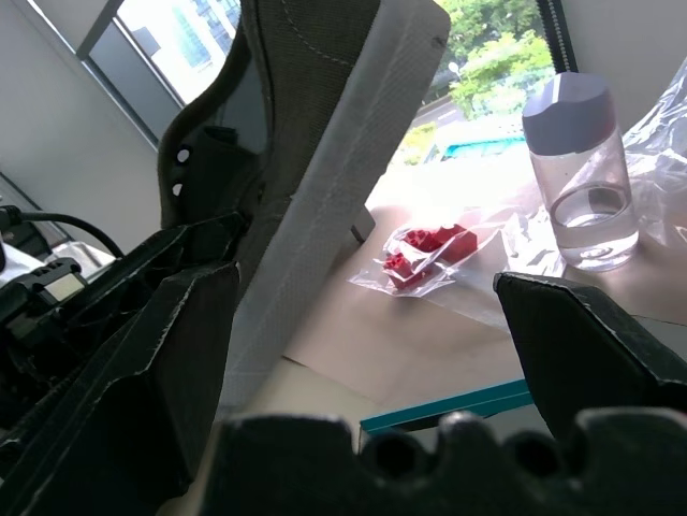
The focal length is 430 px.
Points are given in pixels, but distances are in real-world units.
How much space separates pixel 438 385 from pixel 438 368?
17mm

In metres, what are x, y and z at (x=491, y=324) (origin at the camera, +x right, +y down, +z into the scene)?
(0.131, 0.058, 0.367)

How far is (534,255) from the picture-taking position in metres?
0.400

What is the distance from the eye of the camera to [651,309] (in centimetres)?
29.7

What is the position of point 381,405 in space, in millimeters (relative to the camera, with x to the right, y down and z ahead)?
(36, 130, 368)

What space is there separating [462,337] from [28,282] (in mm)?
328

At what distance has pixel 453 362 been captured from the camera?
0.358 m

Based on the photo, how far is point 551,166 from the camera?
1.029 ft

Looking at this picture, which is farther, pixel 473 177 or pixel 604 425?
pixel 473 177

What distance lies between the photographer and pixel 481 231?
457mm

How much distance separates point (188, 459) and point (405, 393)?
32.1cm

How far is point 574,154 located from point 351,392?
0.275 metres

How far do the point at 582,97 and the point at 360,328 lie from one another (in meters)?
0.297

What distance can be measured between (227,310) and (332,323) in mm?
417

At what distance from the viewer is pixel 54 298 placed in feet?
0.405

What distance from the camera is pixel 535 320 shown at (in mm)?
85

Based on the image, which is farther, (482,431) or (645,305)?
(645,305)

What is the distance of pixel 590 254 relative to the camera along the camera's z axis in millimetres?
343

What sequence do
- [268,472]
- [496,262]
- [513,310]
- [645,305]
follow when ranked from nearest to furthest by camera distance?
1. [268,472]
2. [513,310]
3. [645,305]
4. [496,262]

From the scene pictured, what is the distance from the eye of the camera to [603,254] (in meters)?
0.338

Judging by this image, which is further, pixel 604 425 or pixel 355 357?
pixel 355 357

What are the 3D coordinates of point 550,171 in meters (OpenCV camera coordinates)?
(0.158, -0.064, 0.317)

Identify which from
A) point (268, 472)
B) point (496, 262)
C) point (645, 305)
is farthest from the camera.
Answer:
point (496, 262)
